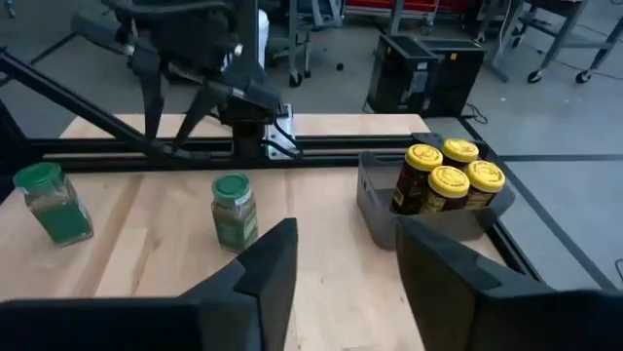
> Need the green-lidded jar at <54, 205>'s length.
about 111 millimeters
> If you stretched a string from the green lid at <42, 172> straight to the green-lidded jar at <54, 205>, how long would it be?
about 41 millimeters
